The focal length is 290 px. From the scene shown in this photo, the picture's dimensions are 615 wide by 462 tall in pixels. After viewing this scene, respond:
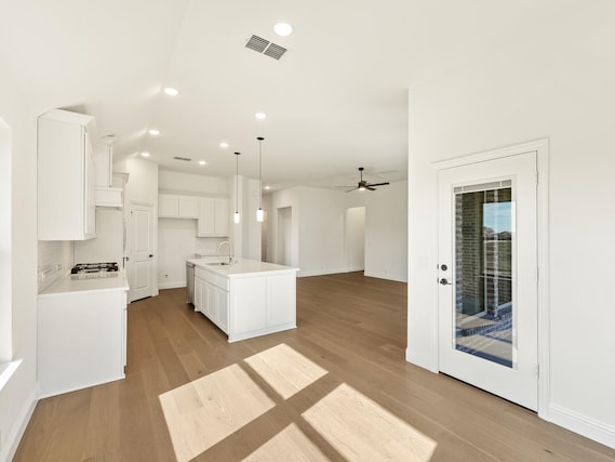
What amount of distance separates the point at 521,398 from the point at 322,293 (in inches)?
181

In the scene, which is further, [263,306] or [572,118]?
[263,306]

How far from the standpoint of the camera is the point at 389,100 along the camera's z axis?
3.48 meters

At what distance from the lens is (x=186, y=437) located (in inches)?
79.8

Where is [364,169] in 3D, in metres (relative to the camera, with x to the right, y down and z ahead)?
(1.40, -1.50, 7.09)

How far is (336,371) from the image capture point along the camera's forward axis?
117 inches

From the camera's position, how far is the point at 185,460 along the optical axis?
182 centimetres

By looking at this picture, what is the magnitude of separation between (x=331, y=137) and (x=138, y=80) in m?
2.87

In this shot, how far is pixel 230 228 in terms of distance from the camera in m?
7.86

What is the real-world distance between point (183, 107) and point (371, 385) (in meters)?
3.86

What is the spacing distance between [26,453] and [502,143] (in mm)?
4080

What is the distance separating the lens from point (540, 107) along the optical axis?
2192 mm

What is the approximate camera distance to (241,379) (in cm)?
283

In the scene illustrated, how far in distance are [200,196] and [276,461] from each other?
6.67 meters

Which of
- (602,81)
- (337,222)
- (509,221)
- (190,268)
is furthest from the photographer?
(337,222)

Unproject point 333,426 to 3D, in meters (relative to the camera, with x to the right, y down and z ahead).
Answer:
(0.19, 1.42, 2.12)

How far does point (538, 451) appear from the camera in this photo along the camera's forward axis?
1.84m

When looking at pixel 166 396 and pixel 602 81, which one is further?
pixel 166 396

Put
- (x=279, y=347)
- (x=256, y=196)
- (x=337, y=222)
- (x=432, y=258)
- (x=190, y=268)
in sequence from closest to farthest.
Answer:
(x=432, y=258) < (x=279, y=347) < (x=190, y=268) < (x=256, y=196) < (x=337, y=222)

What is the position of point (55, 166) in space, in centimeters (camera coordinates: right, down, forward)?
(-222, -57, 261)

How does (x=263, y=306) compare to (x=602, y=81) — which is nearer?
(x=602, y=81)

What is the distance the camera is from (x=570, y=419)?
205cm

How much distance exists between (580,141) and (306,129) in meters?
3.27
